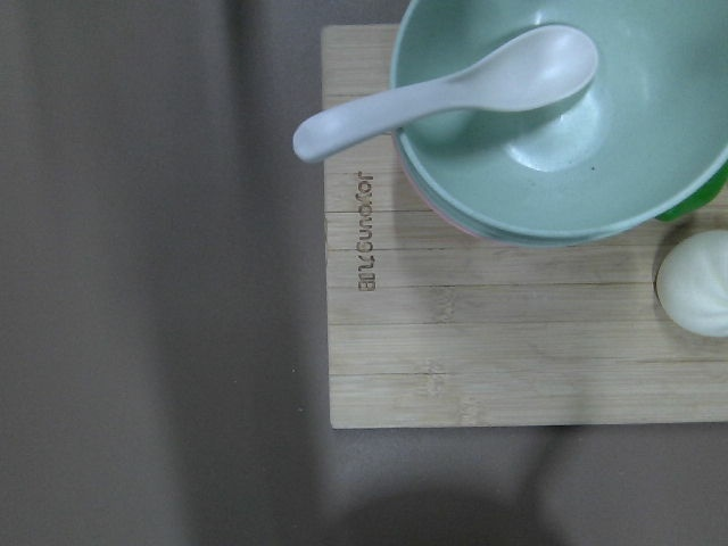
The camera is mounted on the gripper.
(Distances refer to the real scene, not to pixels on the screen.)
Operator: need distance the spot at <449, 241> to the spot at <205, 261>
Robot: 15.0 cm
Operator: Give a pixel on the board, and its distance along the optical axis in centimeters.
Robot: <478, 342>, 31.8 cm
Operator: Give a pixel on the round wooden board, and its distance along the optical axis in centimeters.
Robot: can't see any round wooden board
